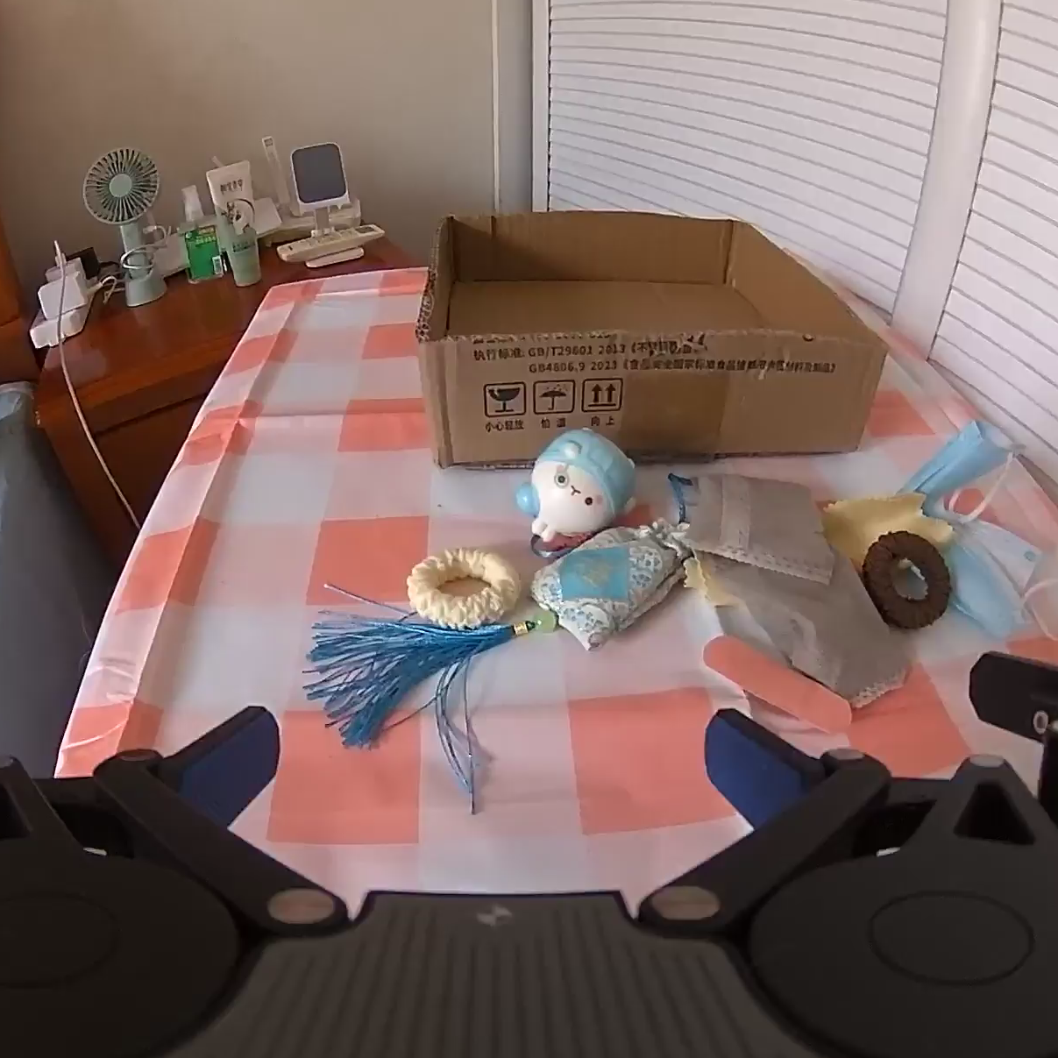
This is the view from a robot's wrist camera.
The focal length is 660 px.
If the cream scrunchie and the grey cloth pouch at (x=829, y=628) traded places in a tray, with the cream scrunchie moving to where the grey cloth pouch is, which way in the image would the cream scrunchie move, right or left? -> right
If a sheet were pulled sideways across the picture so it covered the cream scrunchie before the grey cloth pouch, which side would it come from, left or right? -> left
